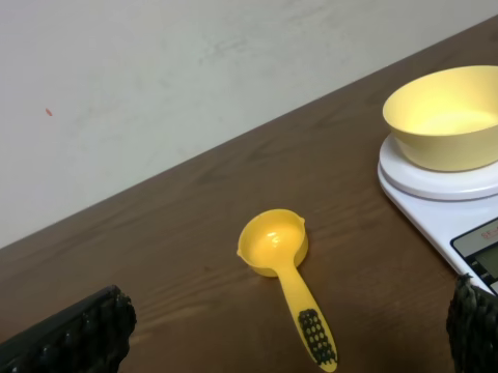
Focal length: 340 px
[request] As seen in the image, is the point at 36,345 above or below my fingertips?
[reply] Below.
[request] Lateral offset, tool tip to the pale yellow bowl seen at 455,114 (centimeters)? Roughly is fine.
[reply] Right 16 cm.
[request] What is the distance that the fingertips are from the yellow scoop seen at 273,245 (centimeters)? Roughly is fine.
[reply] Around 22 cm.
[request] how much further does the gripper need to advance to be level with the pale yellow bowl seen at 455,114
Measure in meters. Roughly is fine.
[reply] Around 0.25 m.
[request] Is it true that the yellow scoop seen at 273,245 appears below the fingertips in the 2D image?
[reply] No.
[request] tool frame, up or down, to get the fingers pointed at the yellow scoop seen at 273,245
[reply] Down.
